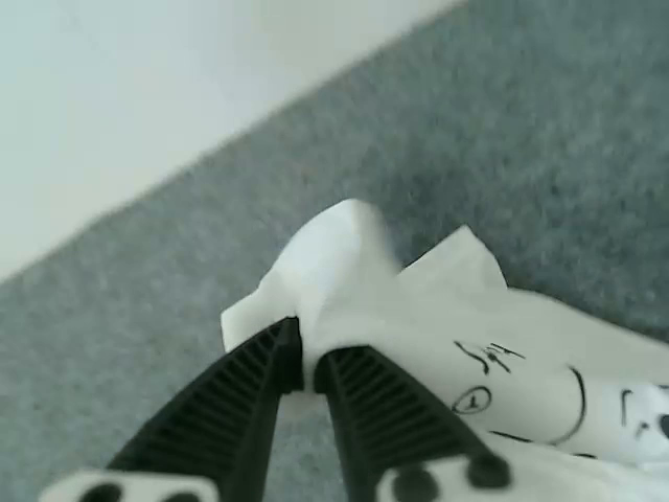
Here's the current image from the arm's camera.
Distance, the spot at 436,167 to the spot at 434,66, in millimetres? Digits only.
92

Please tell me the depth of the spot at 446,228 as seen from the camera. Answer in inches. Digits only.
13.1

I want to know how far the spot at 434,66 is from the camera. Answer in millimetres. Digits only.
380

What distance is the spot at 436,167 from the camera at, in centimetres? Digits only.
35.0

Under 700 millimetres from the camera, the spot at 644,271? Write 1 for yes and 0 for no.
1

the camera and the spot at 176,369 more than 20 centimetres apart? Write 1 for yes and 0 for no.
1

